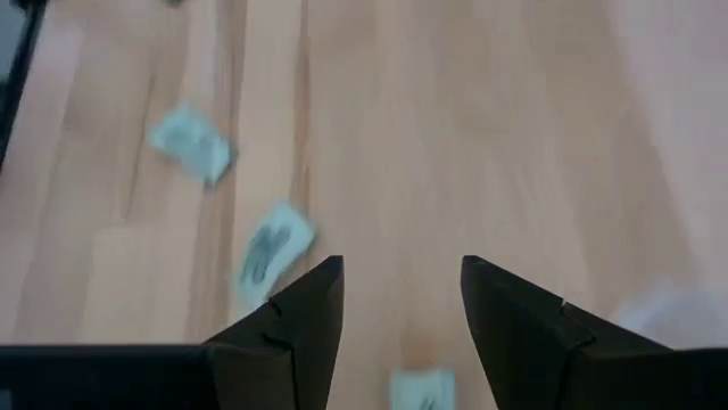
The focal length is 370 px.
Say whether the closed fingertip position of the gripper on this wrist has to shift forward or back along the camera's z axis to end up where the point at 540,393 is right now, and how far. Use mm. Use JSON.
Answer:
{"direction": "back", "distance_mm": 42}

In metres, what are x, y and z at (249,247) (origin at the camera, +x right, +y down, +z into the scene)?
(-0.065, 0.023, 0.206)

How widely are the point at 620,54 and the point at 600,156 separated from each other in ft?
0.217

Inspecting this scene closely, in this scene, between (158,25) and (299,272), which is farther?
(158,25)

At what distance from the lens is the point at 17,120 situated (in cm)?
27.4

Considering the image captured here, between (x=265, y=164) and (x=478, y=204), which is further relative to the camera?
(x=265, y=164)

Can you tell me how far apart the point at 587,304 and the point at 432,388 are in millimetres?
84

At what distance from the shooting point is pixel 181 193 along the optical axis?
9.09 inches

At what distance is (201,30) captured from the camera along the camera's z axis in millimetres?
271

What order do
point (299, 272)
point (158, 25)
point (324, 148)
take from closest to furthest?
point (299, 272), point (324, 148), point (158, 25)

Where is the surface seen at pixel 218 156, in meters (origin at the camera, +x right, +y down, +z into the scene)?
(-0.091, -0.032, 0.229)

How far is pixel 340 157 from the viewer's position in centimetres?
21.9

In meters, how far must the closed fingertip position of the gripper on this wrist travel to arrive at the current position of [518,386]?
0.044

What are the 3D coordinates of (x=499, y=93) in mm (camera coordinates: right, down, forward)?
(78, -66, 214)

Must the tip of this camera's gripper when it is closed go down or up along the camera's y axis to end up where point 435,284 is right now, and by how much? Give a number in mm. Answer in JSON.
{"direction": "down", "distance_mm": 21}

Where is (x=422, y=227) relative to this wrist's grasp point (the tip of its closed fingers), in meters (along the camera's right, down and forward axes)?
(0.020, -0.008, 0.090)

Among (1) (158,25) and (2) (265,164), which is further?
(1) (158,25)

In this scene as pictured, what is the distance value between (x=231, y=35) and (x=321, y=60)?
7.5 cm

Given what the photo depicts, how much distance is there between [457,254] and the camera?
19.1 cm

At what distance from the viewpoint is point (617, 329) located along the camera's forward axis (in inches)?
2.49

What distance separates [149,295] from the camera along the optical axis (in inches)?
8.43

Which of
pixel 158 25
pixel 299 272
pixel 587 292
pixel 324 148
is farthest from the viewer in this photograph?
pixel 158 25

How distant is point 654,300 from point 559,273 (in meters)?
0.042

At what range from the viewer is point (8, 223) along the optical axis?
247 millimetres

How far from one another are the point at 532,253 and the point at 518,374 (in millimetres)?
123

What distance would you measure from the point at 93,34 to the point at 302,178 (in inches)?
8.86

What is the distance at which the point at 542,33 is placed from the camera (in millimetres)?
221
